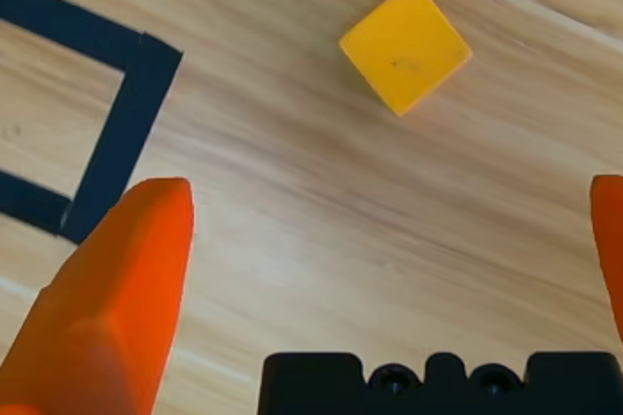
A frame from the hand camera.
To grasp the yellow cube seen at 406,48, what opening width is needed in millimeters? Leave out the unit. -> 39
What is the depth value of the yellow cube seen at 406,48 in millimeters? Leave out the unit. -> 279
